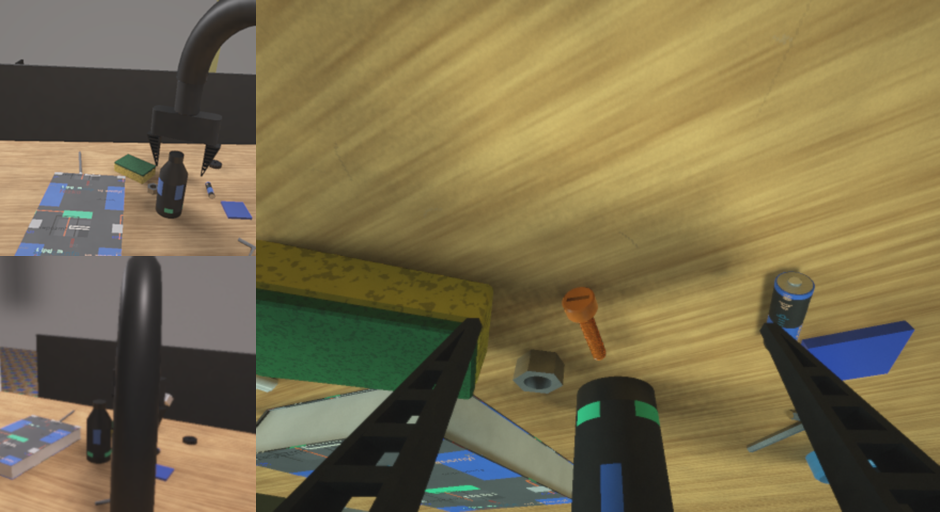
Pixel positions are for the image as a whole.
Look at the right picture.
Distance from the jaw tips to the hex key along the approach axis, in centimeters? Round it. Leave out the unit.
3
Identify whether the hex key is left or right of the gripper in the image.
right
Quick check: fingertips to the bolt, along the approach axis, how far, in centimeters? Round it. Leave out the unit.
1
